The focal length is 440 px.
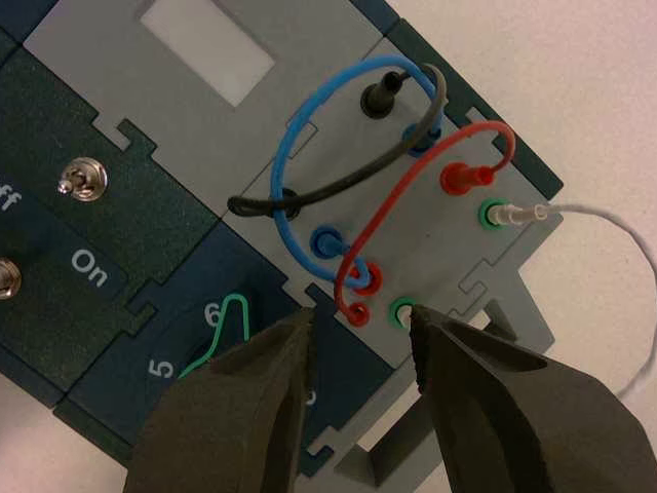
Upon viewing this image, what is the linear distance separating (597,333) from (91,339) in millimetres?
300

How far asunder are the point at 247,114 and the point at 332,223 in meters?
0.06

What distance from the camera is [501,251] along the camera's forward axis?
0.19m

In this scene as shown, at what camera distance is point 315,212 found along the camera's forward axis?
0.597 ft

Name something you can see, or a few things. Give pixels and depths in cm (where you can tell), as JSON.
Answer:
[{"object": "red socket", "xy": [373, 280], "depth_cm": 18.5}, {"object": "red wire", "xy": [396, 198]}]

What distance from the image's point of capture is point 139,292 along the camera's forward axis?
0.599 ft

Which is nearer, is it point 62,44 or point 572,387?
point 572,387

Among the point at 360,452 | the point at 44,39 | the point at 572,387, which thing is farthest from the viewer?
the point at 360,452

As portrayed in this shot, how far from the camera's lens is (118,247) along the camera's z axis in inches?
7.09

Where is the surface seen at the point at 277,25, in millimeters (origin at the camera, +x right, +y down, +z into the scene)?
(-20, -88, 173)

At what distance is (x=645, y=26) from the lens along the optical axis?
10.41 inches

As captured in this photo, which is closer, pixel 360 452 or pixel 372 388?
pixel 372 388

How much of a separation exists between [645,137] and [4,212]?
35.2 cm

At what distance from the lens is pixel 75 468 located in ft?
0.94

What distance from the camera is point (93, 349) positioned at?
18.5 centimetres

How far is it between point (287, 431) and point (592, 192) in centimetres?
25.9

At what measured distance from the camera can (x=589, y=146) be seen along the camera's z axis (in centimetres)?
27.2

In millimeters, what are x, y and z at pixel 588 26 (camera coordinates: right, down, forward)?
(161, -136, 263)
